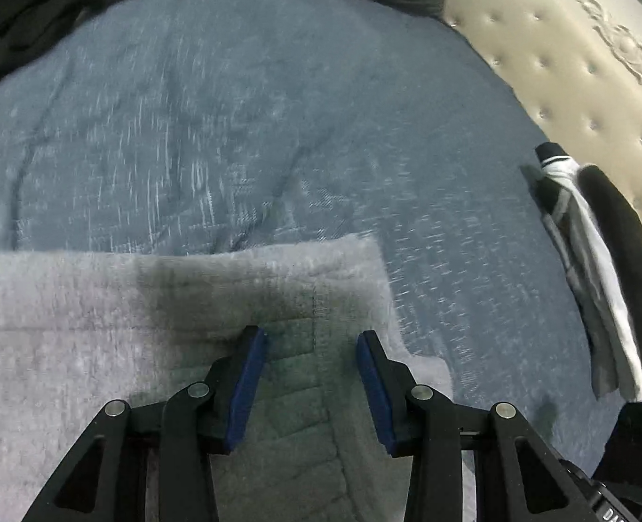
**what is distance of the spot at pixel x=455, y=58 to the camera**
0.479 meters

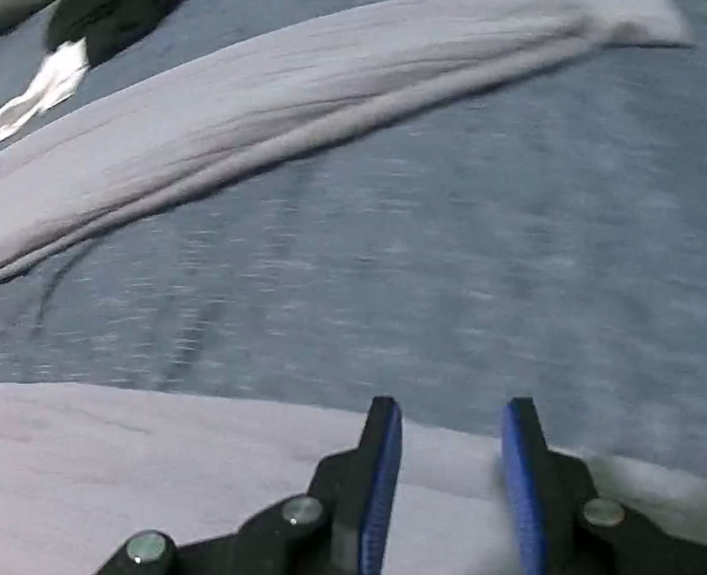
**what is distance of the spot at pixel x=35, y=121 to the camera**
0.535 meters

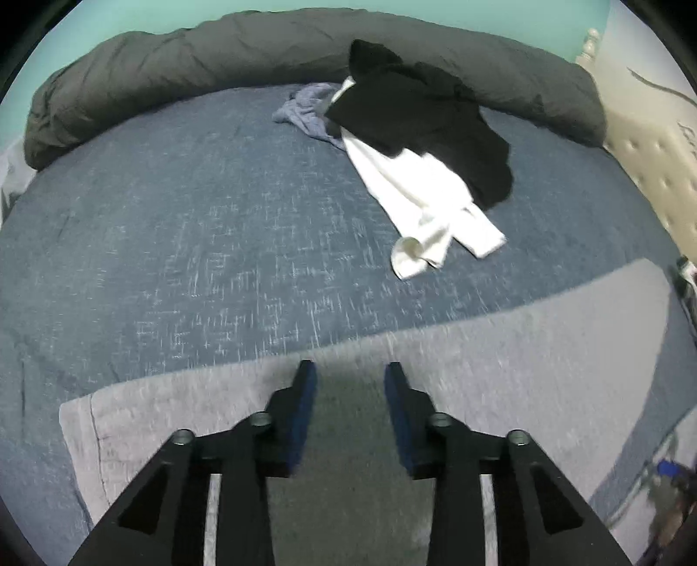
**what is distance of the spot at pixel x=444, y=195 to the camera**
0.244 meters

